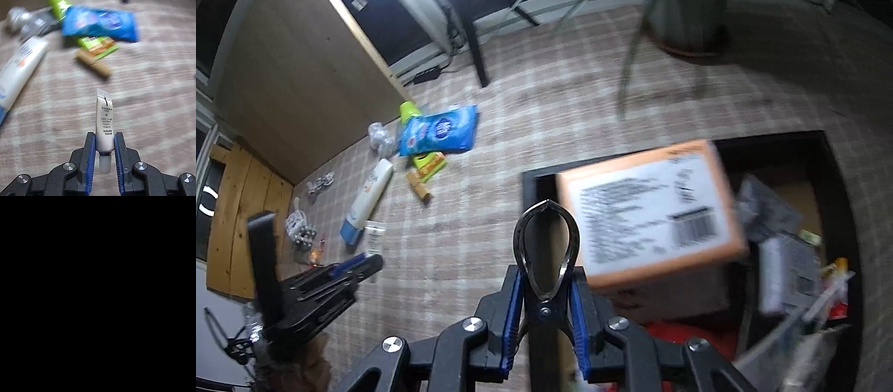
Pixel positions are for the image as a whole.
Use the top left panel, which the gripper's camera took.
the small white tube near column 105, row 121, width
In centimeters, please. 1.5 cm
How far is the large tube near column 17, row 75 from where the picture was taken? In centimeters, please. Depth: 17.4 cm.
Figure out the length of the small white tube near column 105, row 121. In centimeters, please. It's 7.3 cm long.
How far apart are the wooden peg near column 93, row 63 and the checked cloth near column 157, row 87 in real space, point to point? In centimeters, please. My estimate is 10.1 cm.
